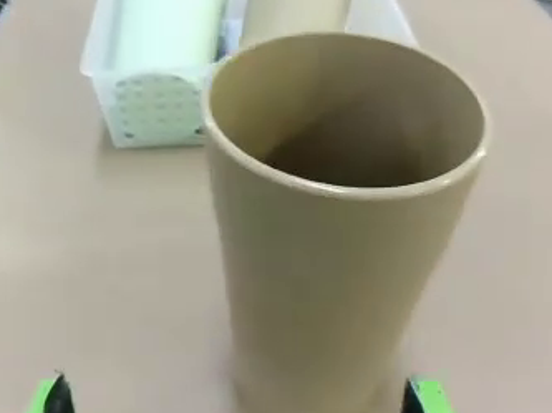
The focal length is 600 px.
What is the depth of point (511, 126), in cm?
43.3
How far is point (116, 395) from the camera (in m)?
0.276
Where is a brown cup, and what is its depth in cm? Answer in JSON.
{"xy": [347, 145], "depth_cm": 22.9}
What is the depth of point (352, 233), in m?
0.153
